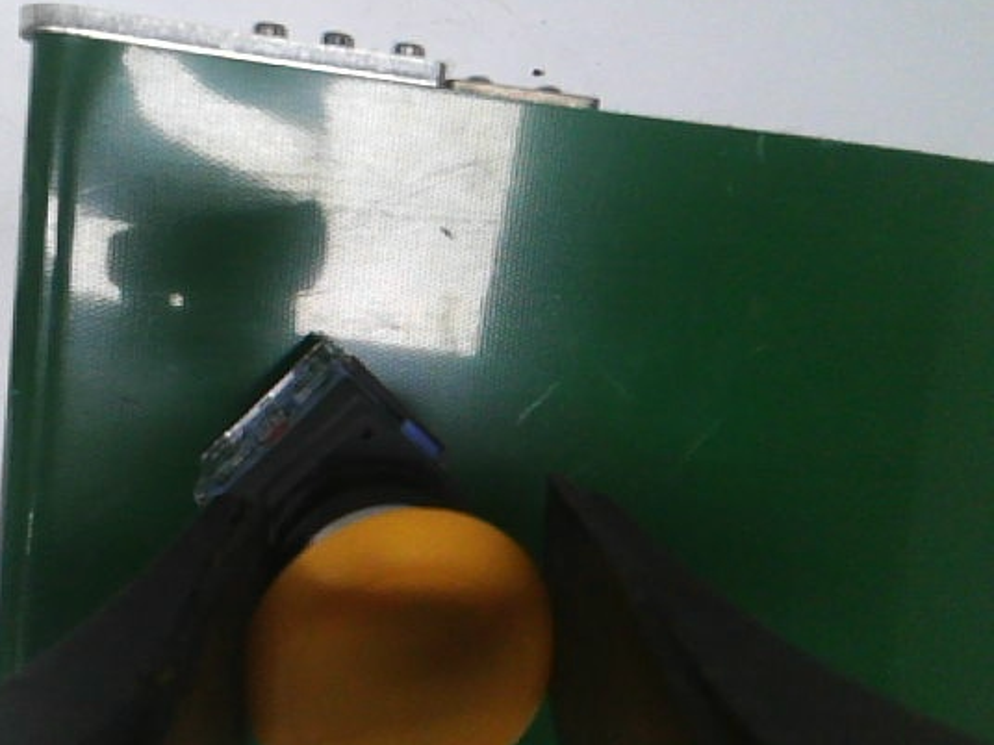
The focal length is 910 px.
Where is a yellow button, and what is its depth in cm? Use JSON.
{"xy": [403, 638], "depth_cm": 10.7}
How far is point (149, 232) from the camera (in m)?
0.17
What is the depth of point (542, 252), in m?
0.19
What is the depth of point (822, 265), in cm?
19.8
